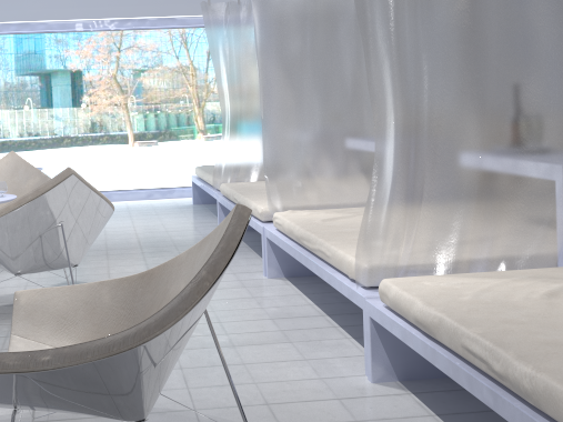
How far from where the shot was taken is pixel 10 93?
473 inches

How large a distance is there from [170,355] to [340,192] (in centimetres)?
351

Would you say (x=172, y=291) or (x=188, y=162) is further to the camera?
(x=188, y=162)

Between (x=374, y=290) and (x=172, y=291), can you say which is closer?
(x=172, y=291)

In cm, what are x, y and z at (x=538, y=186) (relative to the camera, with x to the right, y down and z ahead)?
(96, -10, 378)

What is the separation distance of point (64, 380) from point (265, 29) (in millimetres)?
3681

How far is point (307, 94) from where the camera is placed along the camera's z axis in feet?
19.1

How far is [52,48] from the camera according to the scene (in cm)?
1205

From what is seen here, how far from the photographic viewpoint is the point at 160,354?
2.47 m

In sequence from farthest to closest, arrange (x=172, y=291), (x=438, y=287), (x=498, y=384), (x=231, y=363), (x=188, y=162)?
(x=188, y=162)
(x=231, y=363)
(x=438, y=287)
(x=172, y=291)
(x=498, y=384)

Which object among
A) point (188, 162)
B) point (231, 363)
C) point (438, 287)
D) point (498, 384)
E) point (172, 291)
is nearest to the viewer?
point (498, 384)

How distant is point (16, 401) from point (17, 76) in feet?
33.3

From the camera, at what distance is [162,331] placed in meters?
2.41

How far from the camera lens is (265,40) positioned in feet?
18.8

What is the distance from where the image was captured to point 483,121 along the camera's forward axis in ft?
12.1

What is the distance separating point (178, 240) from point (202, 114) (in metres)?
5.15

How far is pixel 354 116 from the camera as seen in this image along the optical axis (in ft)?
19.3

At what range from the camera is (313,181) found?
5881mm

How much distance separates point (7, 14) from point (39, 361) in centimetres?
861

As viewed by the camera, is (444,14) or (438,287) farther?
(444,14)

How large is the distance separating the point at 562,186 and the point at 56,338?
1.94 meters

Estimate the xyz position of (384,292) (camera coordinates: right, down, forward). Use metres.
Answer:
(0.35, 0.28, 3.47)

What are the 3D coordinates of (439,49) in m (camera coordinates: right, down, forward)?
(0.58, -0.60, 3.66)
